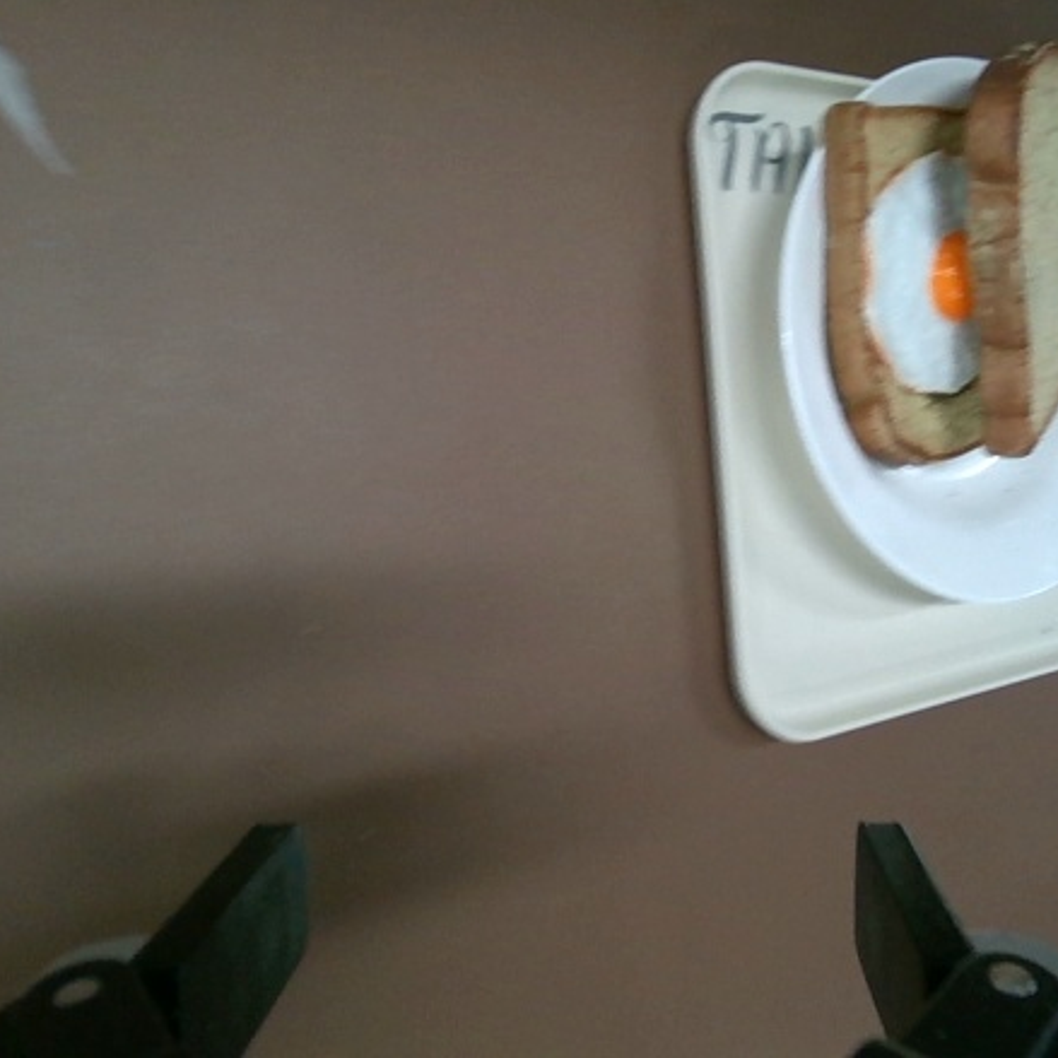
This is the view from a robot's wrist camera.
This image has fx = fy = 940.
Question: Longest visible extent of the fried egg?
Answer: roughly 8.6 cm

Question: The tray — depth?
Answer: roughly 38.7 cm

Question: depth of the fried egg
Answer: roughly 35.1 cm

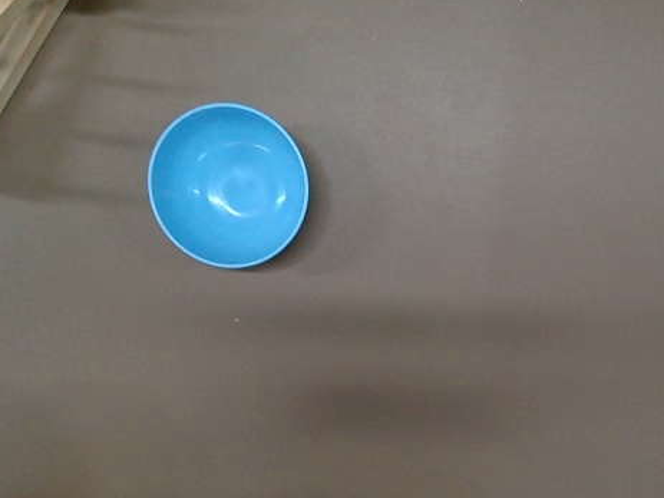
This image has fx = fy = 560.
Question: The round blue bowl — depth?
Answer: roughly 49.9 cm

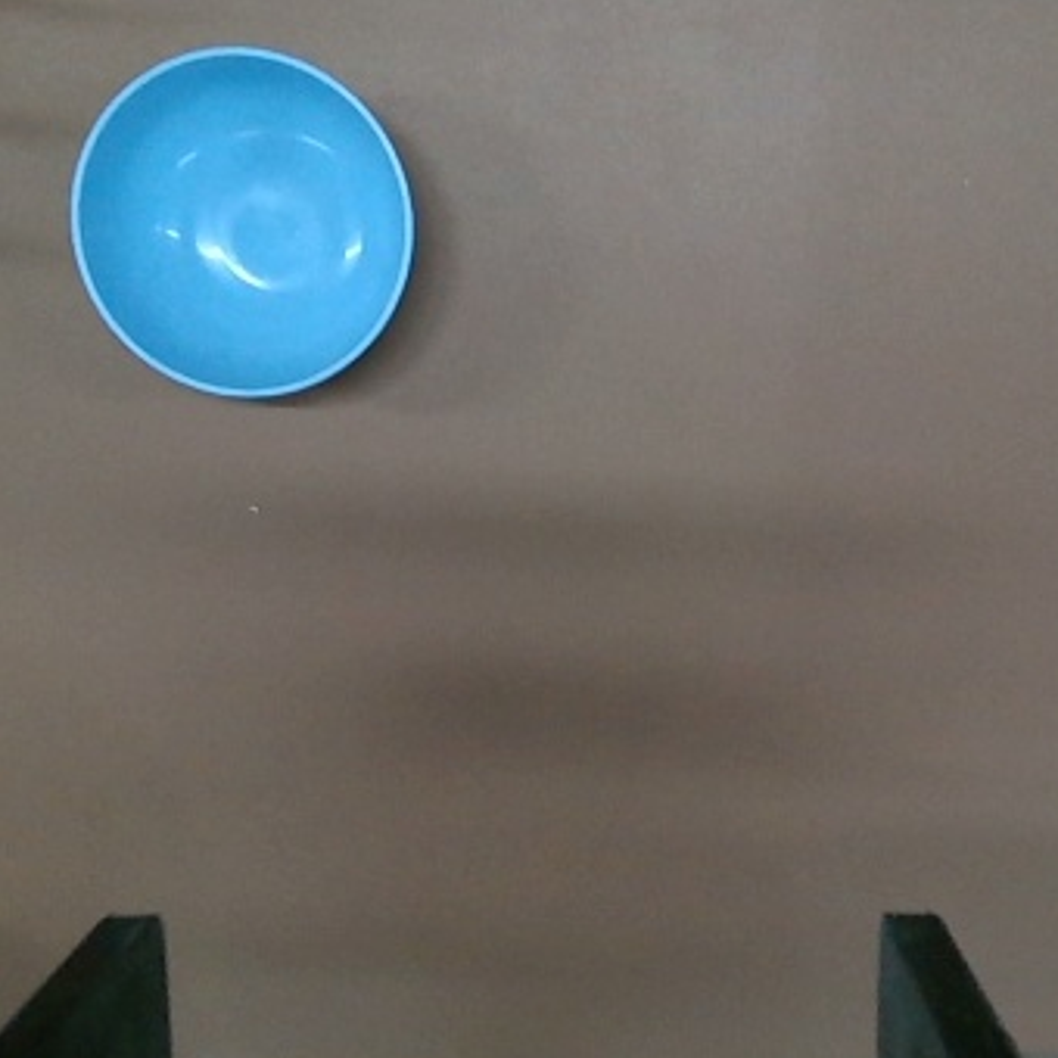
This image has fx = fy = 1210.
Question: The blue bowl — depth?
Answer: roughly 50.8 cm

